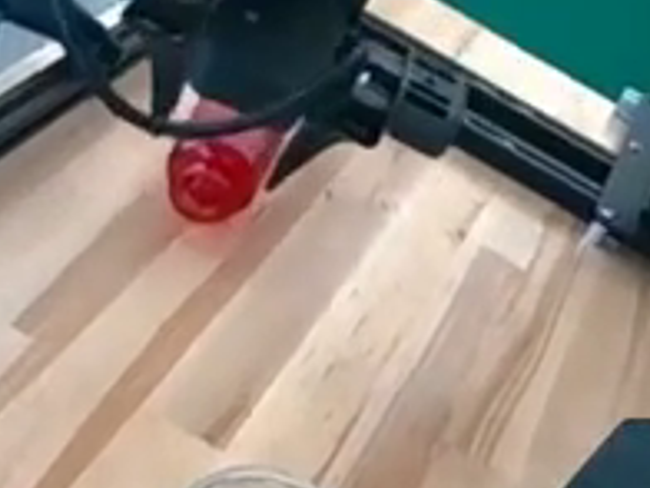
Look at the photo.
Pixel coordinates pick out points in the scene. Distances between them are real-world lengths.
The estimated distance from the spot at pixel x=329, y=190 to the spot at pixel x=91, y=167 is 140mm.
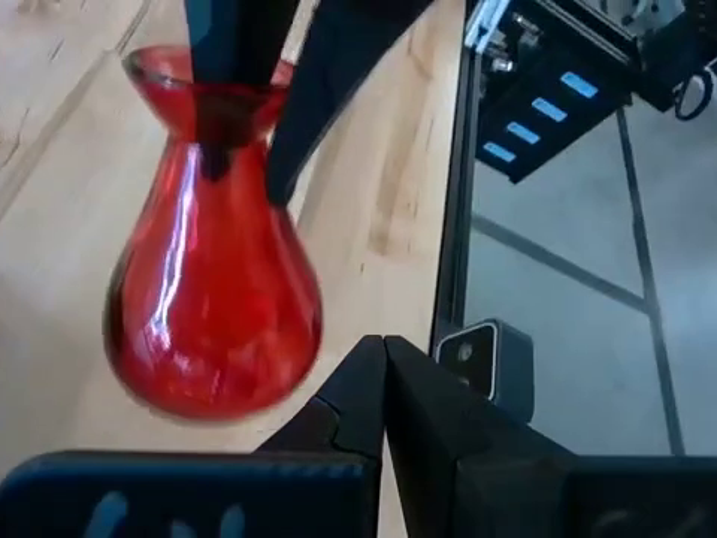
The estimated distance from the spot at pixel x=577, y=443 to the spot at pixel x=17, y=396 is 1594mm.
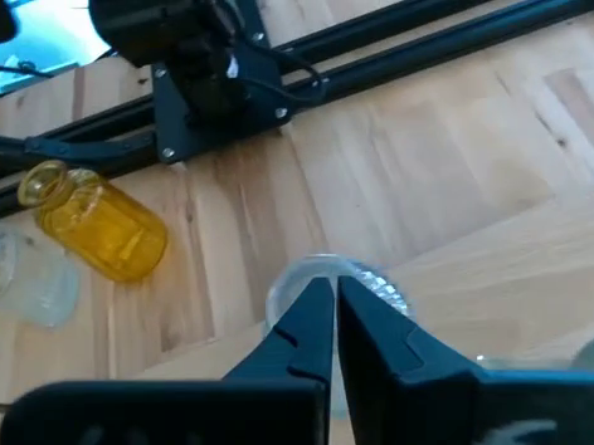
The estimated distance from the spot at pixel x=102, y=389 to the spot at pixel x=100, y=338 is 329mm.
